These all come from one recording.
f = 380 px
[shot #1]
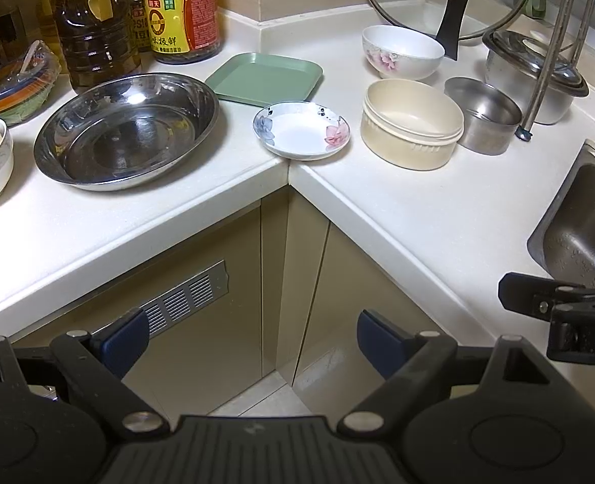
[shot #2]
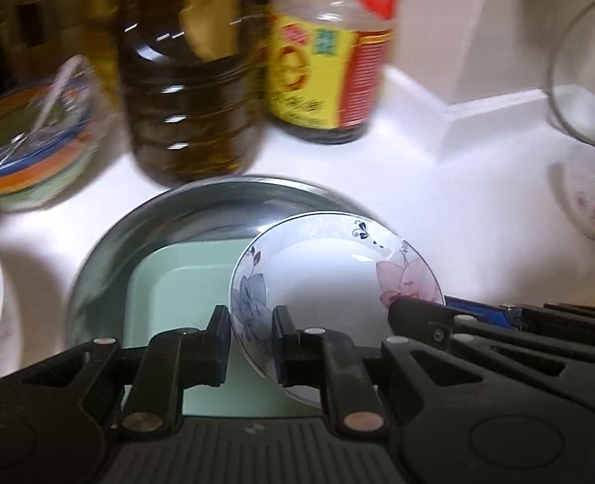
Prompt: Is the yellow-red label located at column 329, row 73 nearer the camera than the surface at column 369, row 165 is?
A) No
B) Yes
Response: B

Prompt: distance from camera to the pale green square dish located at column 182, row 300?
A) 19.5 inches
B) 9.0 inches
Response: B

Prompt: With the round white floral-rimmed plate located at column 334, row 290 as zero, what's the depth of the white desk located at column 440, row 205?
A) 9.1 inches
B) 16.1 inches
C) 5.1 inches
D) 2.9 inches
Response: C

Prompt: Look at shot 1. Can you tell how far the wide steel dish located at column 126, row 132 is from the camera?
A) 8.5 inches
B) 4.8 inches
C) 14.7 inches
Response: C

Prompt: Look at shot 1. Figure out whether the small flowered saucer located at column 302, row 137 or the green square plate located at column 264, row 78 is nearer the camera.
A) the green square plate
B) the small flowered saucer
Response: B

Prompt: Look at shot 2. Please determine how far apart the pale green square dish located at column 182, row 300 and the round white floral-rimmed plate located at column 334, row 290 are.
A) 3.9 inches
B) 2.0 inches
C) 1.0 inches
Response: A

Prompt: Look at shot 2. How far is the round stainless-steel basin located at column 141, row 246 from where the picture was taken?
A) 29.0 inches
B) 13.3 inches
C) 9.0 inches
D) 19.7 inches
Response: C

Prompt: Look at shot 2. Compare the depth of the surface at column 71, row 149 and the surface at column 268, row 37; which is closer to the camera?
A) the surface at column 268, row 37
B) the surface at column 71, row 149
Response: B

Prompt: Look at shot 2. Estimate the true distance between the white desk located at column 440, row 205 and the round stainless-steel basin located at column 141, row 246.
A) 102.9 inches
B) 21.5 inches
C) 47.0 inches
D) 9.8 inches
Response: D

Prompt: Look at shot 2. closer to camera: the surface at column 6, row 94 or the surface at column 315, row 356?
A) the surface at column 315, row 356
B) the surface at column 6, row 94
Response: A

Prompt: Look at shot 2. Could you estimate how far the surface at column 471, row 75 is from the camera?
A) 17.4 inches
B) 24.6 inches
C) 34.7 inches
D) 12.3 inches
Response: D

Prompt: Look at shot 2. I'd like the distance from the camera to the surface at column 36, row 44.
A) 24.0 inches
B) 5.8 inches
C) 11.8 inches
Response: C

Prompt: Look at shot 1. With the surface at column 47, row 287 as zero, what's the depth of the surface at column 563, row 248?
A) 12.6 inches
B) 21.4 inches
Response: A

